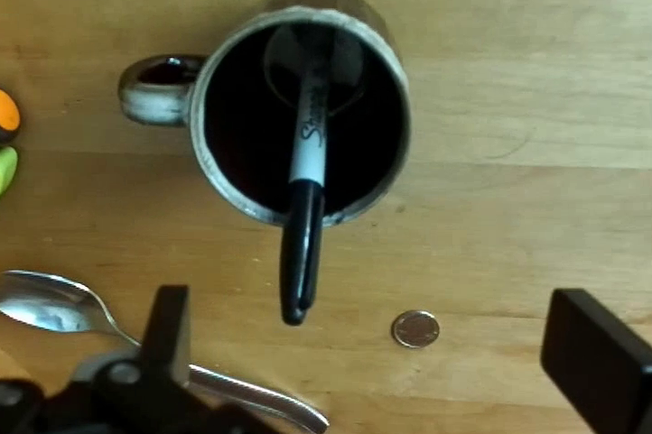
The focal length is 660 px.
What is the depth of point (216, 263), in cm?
35.2
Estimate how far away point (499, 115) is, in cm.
29.1
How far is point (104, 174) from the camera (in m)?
0.336
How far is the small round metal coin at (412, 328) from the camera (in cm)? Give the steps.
True size ≈ 2.6 cm
Edge pixels: (391, 324), (439, 334)
Apparent size = sqrt((439 - 391)^2 + (334 - 324)^2) = 49 px
Depth = focal length * true size / apparent size = 660 * 2.6 / 49 = 35.0 cm
